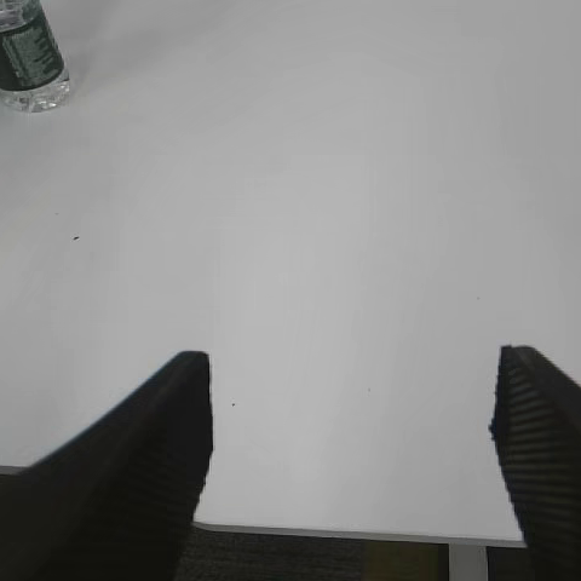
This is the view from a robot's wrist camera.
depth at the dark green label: 0.44 metres
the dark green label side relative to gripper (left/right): Left
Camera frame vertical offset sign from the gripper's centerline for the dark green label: Up
